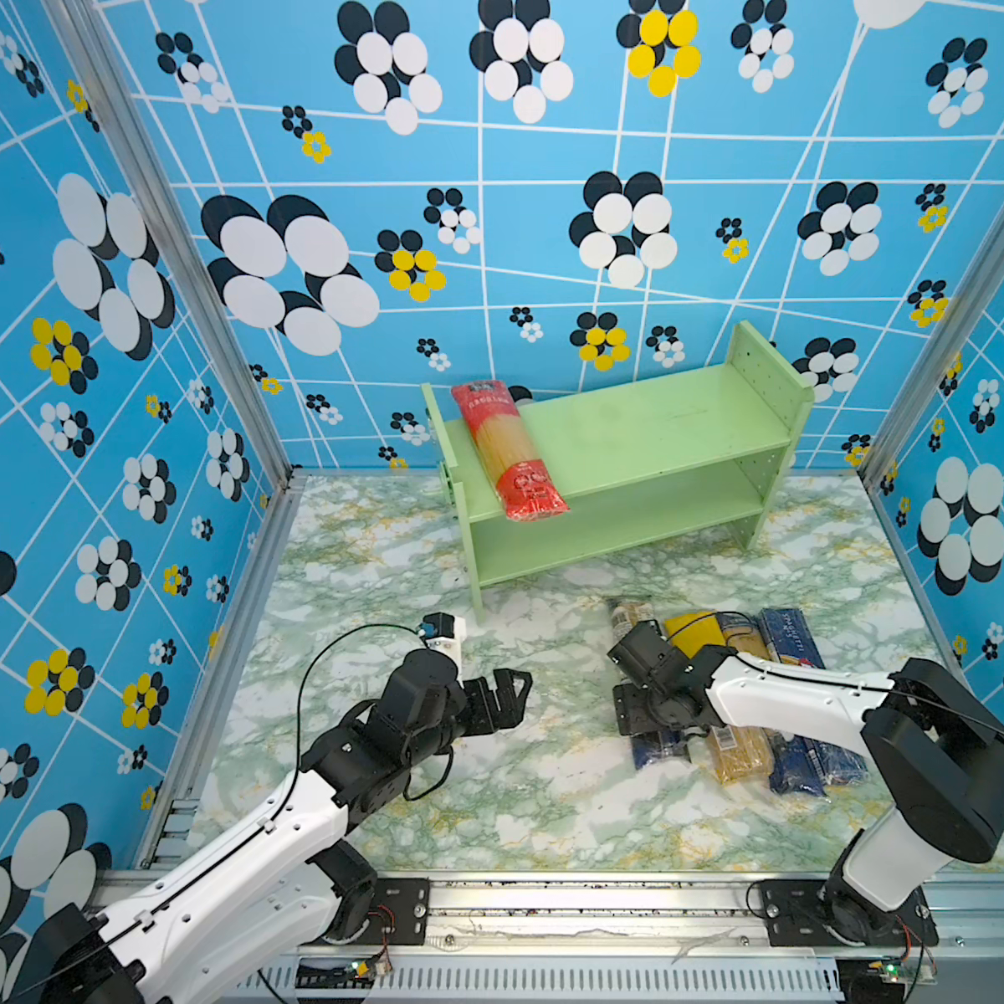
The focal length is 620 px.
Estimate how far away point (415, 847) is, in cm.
80.4
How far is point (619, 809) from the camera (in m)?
0.832
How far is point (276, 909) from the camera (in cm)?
58.1
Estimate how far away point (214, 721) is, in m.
0.932
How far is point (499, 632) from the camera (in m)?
1.005
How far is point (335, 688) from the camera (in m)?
0.941
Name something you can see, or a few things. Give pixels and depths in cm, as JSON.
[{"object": "red spaghetti package", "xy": [528, 489], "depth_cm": 76.4}, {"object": "green two-tier wooden shelf", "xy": [682, 455], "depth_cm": 87.3}, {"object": "aluminium base rail", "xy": [391, 940], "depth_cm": 73.0}]
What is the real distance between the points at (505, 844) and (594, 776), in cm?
14.9
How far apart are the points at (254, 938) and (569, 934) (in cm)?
36.6
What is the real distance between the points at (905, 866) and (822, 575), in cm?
57.8
